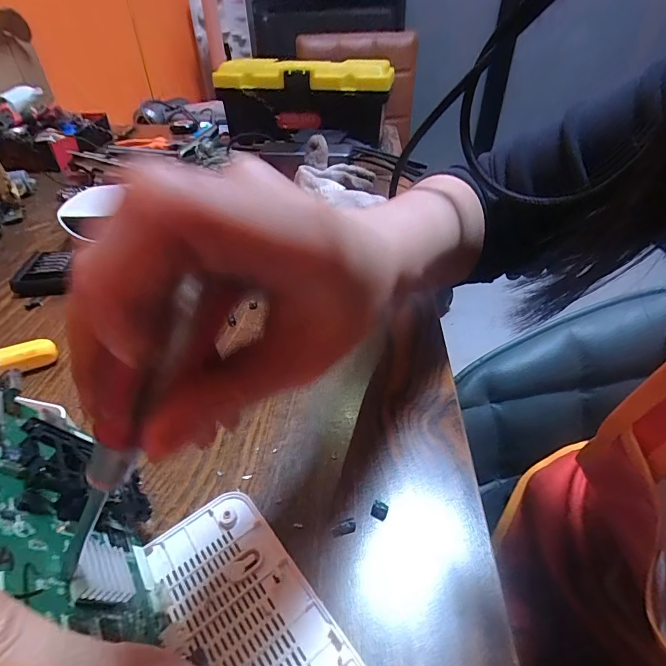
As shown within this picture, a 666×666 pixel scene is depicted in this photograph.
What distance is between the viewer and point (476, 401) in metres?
0.547

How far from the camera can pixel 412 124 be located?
1.286 metres

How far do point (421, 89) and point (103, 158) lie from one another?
3.615ft

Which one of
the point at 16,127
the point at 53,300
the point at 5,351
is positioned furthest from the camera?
the point at 16,127

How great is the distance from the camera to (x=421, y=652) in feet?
0.580

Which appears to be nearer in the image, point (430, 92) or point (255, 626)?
point (255, 626)

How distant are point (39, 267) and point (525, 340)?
1.938 feet

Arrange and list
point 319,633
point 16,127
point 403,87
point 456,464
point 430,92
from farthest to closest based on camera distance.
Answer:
point 430,92 > point 403,87 > point 16,127 > point 456,464 > point 319,633

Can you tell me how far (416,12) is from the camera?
1.165 meters

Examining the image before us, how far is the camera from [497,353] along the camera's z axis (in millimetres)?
568

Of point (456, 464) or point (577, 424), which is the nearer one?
point (456, 464)

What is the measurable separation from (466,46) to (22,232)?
1.575 meters

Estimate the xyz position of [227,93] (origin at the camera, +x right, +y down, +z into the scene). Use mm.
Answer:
(-175, -400, 673)

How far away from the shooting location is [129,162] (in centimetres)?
61.6

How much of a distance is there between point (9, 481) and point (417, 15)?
1.421m

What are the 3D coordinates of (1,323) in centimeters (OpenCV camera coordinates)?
(-29.0, -0.8, 35.4)

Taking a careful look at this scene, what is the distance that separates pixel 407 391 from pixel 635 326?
437mm

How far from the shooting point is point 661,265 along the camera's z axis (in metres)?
0.533

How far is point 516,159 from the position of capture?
0.904ft

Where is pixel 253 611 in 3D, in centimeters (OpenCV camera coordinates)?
(-3.6, 12.7, 18.4)

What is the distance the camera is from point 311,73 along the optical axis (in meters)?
0.615

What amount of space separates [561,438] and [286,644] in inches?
19.86

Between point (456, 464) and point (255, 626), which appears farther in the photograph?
point (456, 464)
